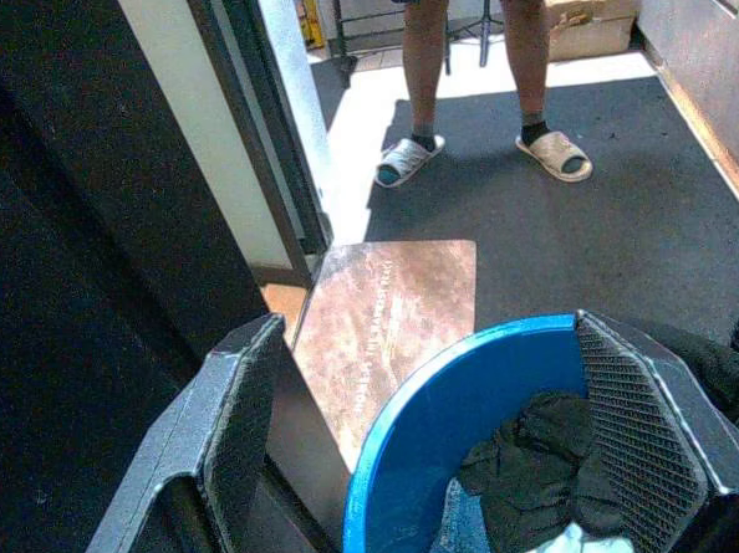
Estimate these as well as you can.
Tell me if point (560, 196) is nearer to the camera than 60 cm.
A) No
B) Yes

A

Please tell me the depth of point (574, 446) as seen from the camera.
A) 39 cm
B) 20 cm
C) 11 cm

A

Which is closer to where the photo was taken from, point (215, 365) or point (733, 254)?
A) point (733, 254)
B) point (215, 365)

B

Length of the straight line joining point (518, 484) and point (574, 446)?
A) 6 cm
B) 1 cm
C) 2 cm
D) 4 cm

A

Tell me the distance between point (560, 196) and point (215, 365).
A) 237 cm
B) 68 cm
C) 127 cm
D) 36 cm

C

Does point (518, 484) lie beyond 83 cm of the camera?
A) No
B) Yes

A

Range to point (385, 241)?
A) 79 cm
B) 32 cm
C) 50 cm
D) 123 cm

D

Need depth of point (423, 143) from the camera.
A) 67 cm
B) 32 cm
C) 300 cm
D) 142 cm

D

